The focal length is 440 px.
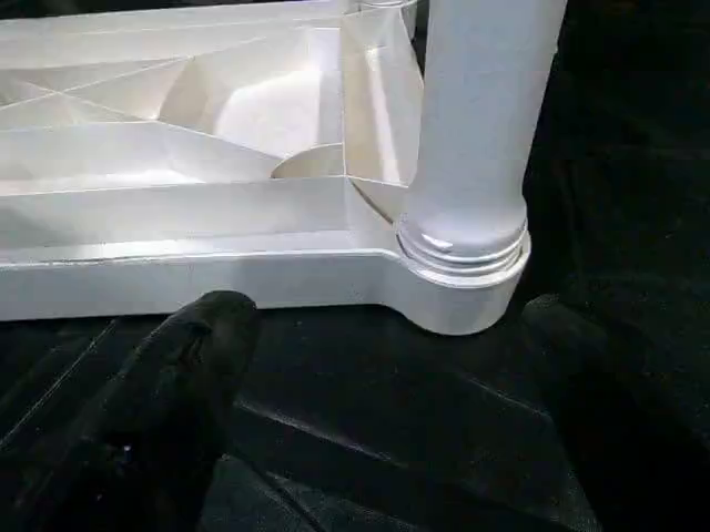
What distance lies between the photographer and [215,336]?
7.9 cm

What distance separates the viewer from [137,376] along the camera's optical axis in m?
0.067

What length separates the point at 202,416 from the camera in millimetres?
73

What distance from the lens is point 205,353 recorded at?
0.076 m

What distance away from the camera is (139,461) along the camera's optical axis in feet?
0.197

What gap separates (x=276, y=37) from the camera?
338 mm

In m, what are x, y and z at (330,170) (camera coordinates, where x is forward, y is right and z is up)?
(0.224, -0.013, 0.050)

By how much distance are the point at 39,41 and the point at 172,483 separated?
460 mm

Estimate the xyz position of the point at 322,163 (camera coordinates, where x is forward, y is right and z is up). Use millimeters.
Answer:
(222, -16, 53)

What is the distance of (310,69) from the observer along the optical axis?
1.172ft

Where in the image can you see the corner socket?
(460, 283)

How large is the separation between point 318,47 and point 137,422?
350 mm

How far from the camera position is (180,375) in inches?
2.73

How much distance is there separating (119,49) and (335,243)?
11.77 inches
